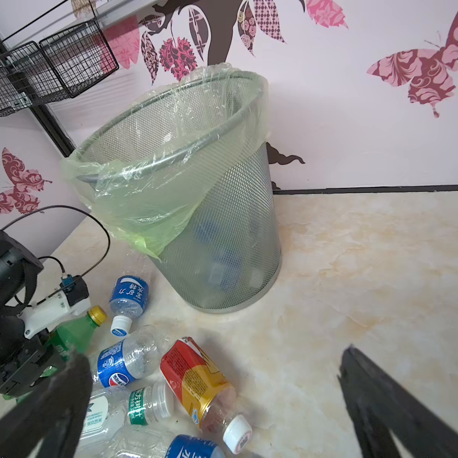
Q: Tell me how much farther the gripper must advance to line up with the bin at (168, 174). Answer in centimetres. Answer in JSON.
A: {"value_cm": 16.7}
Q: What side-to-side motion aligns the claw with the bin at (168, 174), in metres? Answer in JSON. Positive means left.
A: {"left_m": 0.040}
